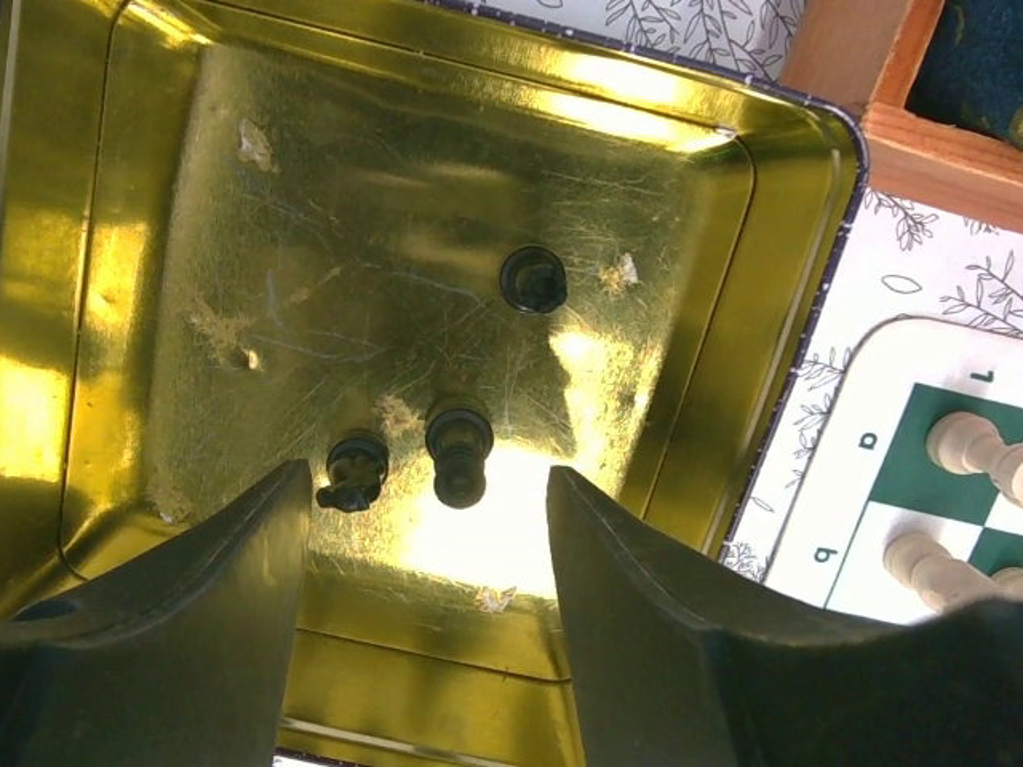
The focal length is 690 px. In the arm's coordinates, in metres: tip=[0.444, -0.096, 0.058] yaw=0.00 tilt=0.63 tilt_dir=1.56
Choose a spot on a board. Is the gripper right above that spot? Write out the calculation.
Board: pixel (934, 368)
Spot straight below the gripper: (432, 439)
Offset right in the picture: about 0.141 m
Offset up in the picture: about 0.016 m
Picture right, in the arm's axes = (cos(yaw), sin(yaw)) = (cos(0.00), sin(0.00)) = (1.000, 0.000)
Picture up, in the arm's axes = (-sin(yaw), cos(yaw)) = (0.000, 1.000)
Move = offset right * picture right + offset up * picture up = 0.141 * (1.000, 0.000) + 0.016 * (0.000, 1.000) = (0.141, 0.016) m
Goal = tip + move = (0.444, -0.096) + (0.141, 0.016) = (0.585, -0.080) m
Length of the move = sqrt(0.141^2 + 0.016^2) = 0.142 m
Lined up (within 0.02 m)? 0.142 >= 0.02, so no
